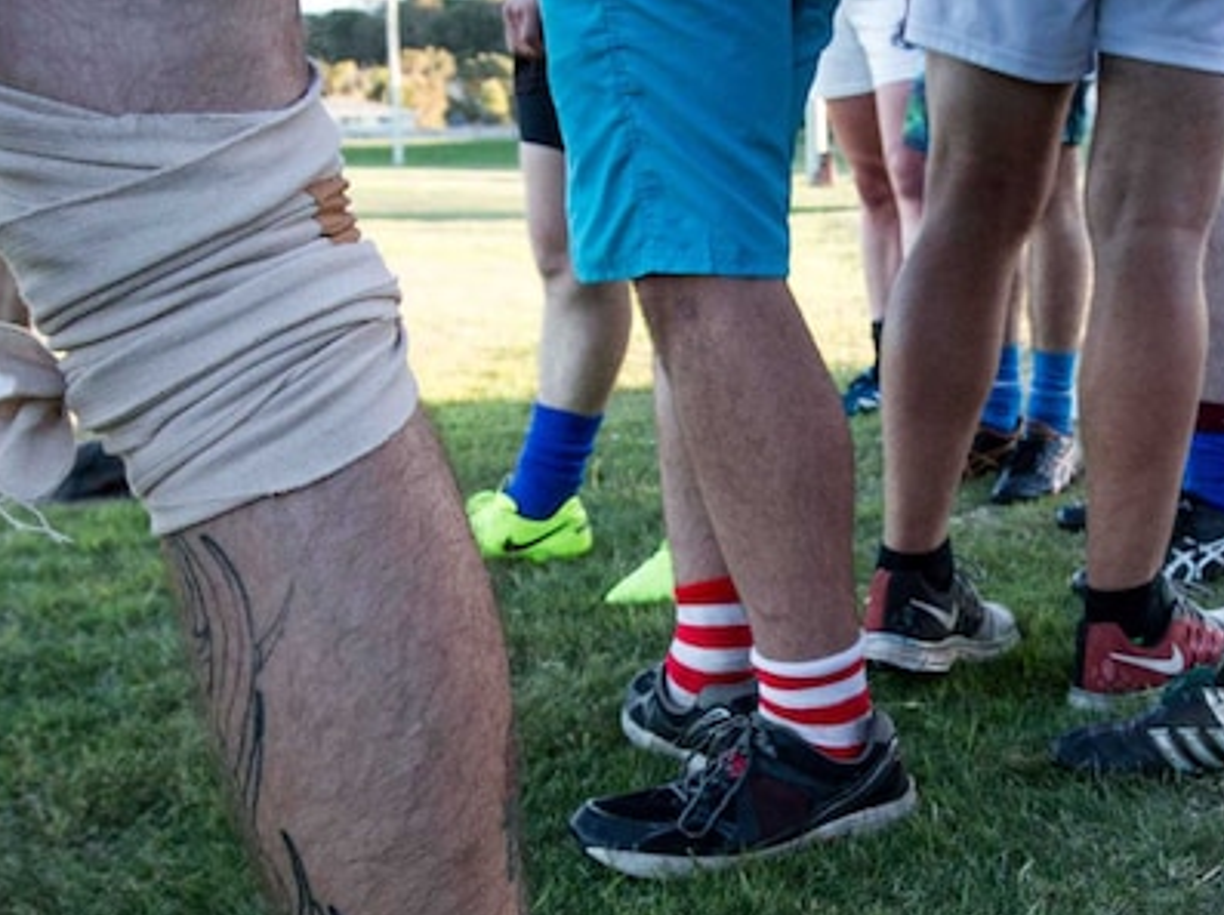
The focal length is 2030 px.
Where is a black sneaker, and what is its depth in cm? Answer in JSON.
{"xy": [747, 805], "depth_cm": 171.6}
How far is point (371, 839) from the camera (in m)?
1.036
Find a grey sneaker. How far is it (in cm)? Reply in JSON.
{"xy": [1219, 734], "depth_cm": 183.1}
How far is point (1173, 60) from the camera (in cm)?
213.9
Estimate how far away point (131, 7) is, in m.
1.033
